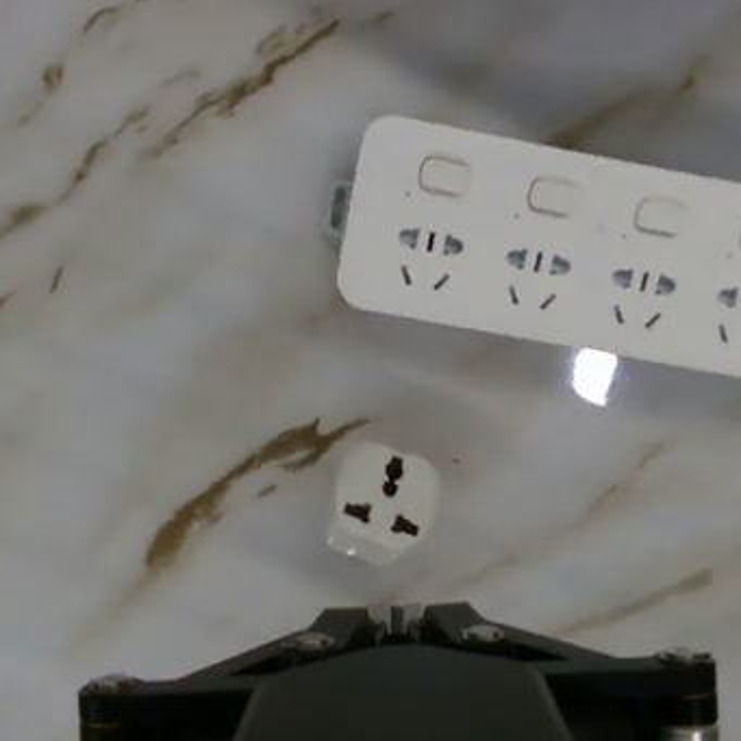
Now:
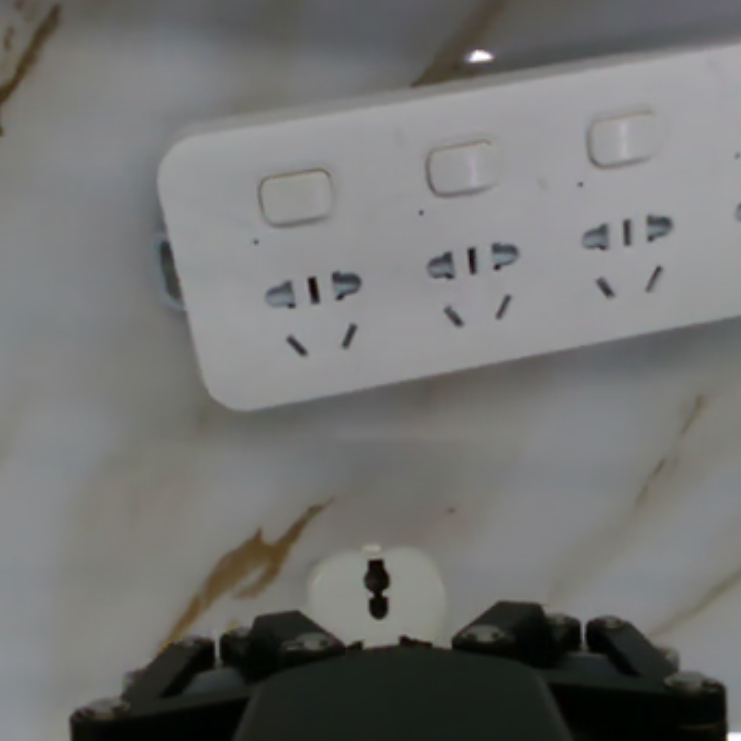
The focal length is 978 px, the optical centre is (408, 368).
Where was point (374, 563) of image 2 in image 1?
[396, 459]
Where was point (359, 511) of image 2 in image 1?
[392, 434]
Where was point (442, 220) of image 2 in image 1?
[528, 226]
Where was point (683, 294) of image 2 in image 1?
[668, 339]
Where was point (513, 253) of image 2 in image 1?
[566, 267]
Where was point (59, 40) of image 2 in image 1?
[330, 41]
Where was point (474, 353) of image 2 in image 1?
[520, 327]
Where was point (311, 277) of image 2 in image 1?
[433, 232]
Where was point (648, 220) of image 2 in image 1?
[660, 279]
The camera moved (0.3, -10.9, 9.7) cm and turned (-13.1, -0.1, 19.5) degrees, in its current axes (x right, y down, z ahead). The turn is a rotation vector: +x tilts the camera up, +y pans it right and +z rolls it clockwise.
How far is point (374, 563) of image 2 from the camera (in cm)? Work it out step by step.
Same point in image 1: (396, 459)
Lens distortion: small
With the camera's turn undone = (396, 459) rotated by (13.1, 0.1, -19.5) degrees = (391, 237)
Disparity in y = 237 − 563 = -326 px
Pixels from centre = 237 − 368 = -131 px
Depth = (focal length × move down − pixels from centre × move ahead) ÷ disparity = (978 × (-10.9) − (-131) × 9.7) ÷ (-326) = (-10660.2 − (-1270.7)) ÷ (-326) = -9389.5 ÷ (-326) = 28.8 cm
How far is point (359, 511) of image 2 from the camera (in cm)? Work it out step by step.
Same point in image 1: (392, 434)
Lens distortion: small
With the camera's turn undone = (392, 434) rotated by (13.1, 0.1, -19.5) degrees = (379, 215)
Disparity in y = 215 − 511 = -296 px
Pixels from centre = 215 − 368 = -153 px
Depth = (focal length × move down − pixels from centre × move ahead) ÷ disparity = (978 × (-10.9) − (-153) × 9.7) ÷ (-296) = (-10660.2 − (-1484.1)) ÷ (-296) = -9176.1 ÷ (-296) = 31.0 cm
